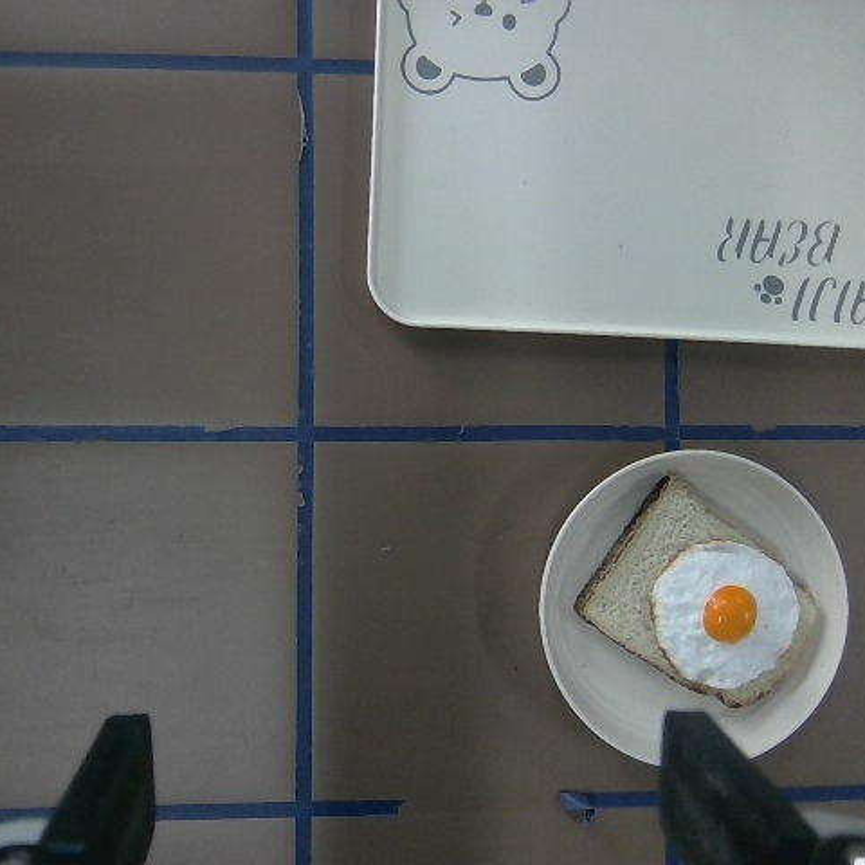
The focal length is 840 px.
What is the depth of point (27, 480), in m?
0.52
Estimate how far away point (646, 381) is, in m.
0.55
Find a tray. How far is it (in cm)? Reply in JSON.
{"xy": [680, 170], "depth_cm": 54.9}
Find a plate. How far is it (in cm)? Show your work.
Position in the image: (615, 692)
Edges: (539, 616), (845, 594)
Size in pixels = √((845 − 539)² + (616 − 594)²) = 307 px
Real size ≈ 19.7 cm
Depth = focal length × real size / size in pixels = 840 × 19.7 / 307 = 53.9 cm
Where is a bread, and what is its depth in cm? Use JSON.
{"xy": [673, 521], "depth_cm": 52.4}
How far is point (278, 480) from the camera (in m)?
0.53
